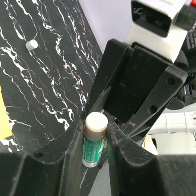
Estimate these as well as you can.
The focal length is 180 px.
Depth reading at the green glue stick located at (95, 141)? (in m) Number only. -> 0.136
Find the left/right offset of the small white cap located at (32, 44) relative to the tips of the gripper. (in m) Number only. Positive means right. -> -0.152
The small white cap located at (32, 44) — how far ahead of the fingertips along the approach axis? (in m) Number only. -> 0.283
